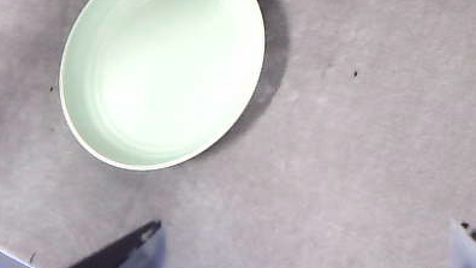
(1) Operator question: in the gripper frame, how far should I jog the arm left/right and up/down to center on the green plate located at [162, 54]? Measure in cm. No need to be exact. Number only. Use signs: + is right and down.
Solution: [-14, 4]
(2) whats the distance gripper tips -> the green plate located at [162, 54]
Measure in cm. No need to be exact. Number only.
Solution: 40
